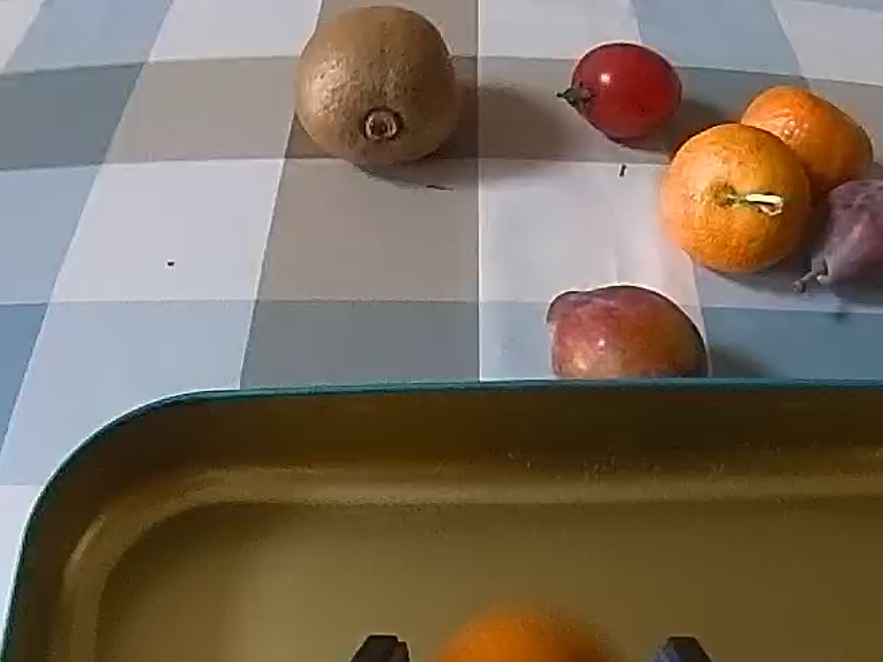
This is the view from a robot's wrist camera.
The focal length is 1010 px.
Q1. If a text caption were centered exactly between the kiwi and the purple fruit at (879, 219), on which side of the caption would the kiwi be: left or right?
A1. left

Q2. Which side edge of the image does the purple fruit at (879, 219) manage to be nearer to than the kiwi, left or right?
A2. right

